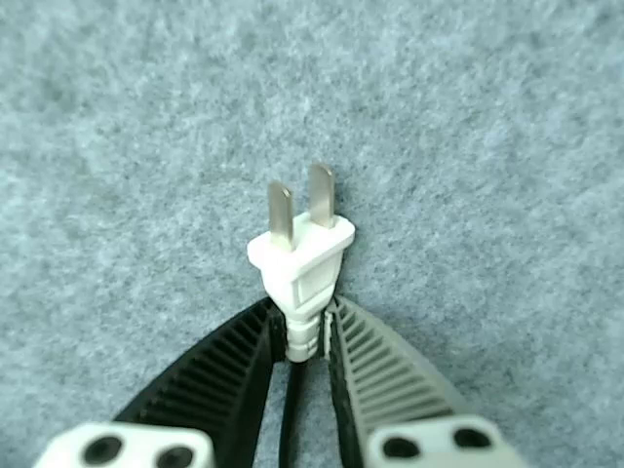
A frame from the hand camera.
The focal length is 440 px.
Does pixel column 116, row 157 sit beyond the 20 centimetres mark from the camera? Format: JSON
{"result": false}
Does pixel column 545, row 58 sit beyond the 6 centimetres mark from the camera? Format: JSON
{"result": true}
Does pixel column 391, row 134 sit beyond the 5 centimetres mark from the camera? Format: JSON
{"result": true}
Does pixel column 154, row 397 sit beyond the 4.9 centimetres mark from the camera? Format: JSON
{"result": true}
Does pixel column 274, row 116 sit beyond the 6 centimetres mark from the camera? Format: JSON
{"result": true}
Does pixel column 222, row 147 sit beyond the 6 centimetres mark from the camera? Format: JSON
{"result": true}
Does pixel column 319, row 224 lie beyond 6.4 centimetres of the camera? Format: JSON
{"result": true}
